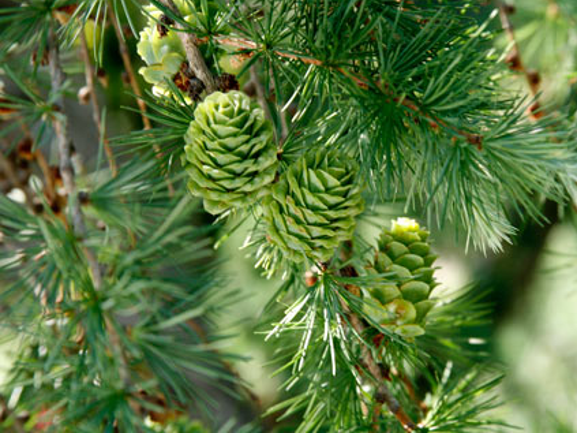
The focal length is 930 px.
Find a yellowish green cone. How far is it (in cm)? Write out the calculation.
Pixel: (403, 279)
Opposite edges: (398, 333), (407, 219)
Size in the image = sqrt((407 - 398)^2 + (333 - 219)^2) = 114 px
Real size ≈ 3.0 cm
Distance = focal length * real size / size in the image = 930 * 3.0 / 114 = 24.5 cm
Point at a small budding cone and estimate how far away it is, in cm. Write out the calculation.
Pixel: (229, 152)
Opposite edges: (229, 92), (229, 208)
Size in the image = 208 - 92 = 116 px
Real size ≈ 2.7 cm
Distance = focal length * real size / size in the image = 930 * 2.7 / 116 = 21.6 cm
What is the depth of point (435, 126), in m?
0.226
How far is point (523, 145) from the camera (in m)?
0.223
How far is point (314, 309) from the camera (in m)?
0.231
